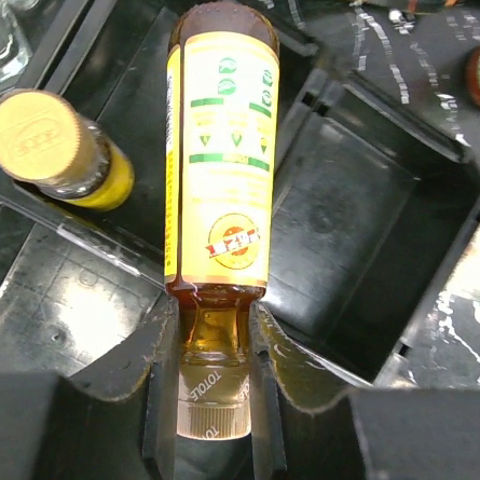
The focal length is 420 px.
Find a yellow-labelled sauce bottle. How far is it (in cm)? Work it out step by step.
Pixel: (223, 64)
Opposite edges: (166, 220), (269, 221)
Span in pixels = √((269 - 166)² + (221 - 220)²) = 103 px
Actual span ≈ 3.5 cm
Depth = focal length × actual span / span in pixels = 420 × 3.5 / 103 = 14.3 cm
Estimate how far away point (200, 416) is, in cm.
13.0
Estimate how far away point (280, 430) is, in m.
0.070
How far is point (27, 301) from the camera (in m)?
0.290
